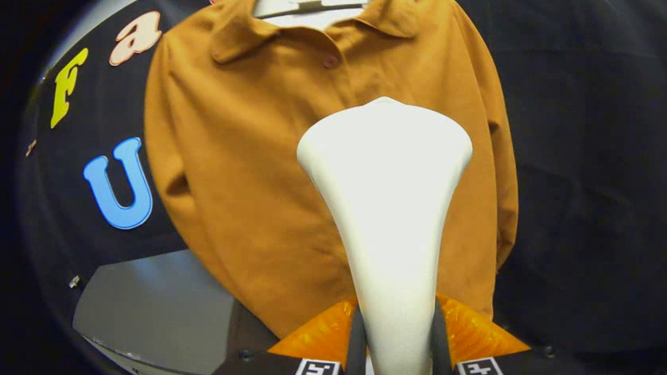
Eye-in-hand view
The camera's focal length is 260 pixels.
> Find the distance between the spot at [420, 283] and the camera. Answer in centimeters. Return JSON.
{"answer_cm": 10.5}
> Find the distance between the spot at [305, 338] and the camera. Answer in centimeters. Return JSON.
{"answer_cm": 9.4}
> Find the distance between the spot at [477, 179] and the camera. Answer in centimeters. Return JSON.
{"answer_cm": 27.9}
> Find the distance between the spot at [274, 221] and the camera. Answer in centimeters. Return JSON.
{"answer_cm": 27.6}
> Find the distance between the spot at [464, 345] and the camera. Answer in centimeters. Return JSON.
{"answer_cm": 7.5}
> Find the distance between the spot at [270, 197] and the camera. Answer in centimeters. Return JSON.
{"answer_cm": 27.0}
